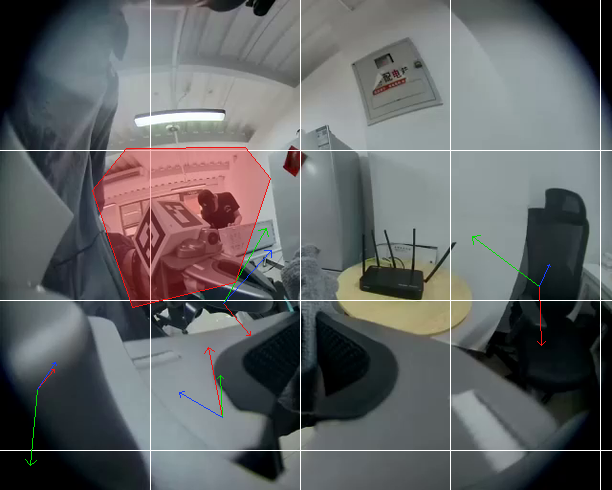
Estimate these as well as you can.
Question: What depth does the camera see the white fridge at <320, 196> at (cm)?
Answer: 80.3

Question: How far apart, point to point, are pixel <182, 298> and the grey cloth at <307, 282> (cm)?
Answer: 21.0

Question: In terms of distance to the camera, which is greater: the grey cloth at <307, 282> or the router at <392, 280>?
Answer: router

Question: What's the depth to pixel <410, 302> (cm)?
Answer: 43.1

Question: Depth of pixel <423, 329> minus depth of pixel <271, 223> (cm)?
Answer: -101.8

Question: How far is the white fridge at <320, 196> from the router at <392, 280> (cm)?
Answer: 56.8

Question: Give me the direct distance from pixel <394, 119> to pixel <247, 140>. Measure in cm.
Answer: 304.4

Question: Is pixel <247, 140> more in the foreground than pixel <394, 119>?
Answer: no

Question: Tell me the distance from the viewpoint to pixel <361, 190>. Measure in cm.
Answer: 113.9

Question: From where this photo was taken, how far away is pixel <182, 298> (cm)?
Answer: 17.2

